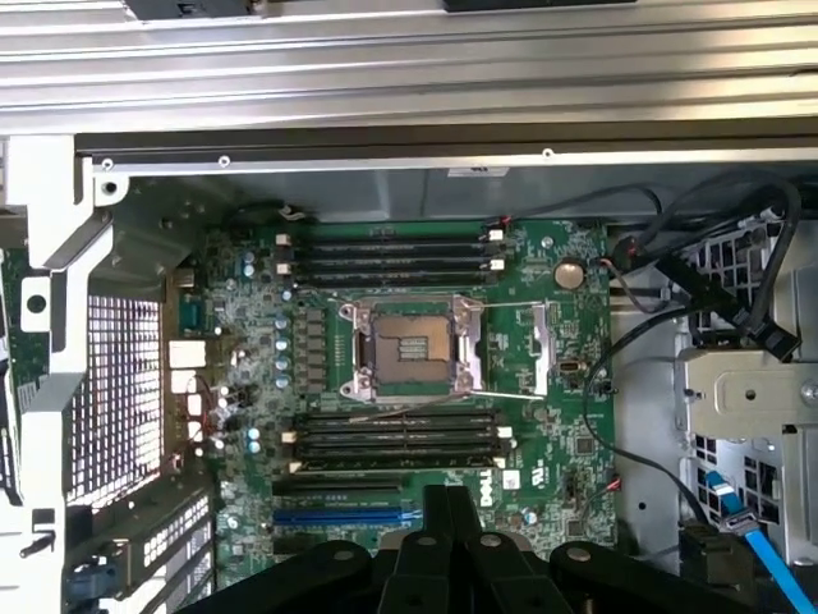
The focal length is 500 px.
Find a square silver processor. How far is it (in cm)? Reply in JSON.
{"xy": [413, 348], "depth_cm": 35.9}
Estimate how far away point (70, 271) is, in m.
0.23
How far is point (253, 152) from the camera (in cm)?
21.4
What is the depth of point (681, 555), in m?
0.31
